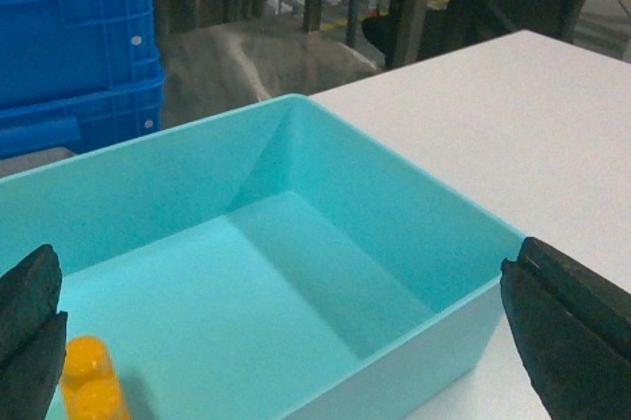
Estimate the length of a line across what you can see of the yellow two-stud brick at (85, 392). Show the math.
Actual size: about 3.1 cm
Edge pixels: (62, 398), (119, 385)
Size in pixels = sqrt((119 - 62)^2 + (398 - 385)^2) = 58 px
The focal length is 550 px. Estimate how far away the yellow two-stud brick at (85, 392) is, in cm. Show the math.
Distance from the camera = focal length * actual size / size in pixels = 550 * 3.1 / 58 = 29.4 cm
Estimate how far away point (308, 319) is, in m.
0.396
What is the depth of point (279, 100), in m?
0.473
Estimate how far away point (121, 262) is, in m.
0.443
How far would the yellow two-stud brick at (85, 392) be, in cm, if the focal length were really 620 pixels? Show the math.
Distance from the camera = focal length * actual size / size in pixels = 620 * 3.1 / 58 = 33.1 cm
